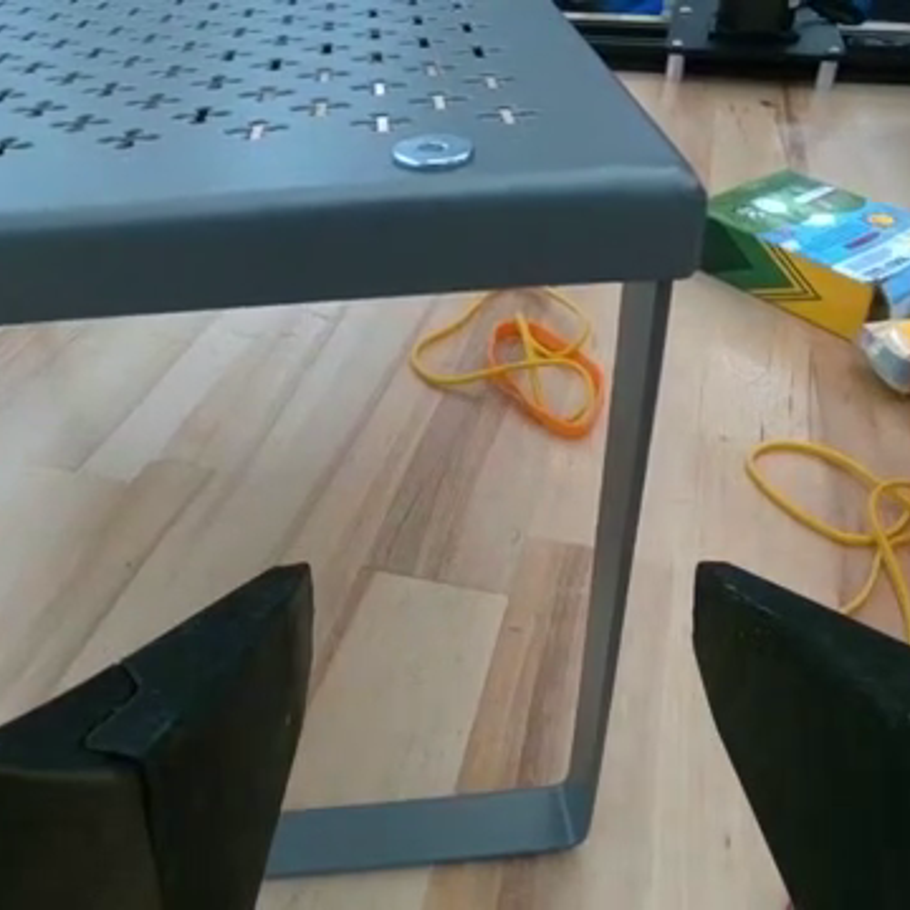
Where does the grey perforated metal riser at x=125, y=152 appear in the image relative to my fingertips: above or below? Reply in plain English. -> In the image, the grey perforated metal riser at x=125, y=152 is above the fingertips.
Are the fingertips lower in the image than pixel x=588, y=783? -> No.
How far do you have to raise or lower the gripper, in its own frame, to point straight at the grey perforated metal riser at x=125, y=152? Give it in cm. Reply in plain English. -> In the gripper's own frame, the vertical correction needed to align with the grey perforated metal riser at x=125, y=152 is 5.7 centimetres up.
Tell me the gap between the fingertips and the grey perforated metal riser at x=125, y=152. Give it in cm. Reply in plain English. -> The grey perforated metal riser at x=125, y=152 is located 7.5 centimetres from the end effector's fingertips.
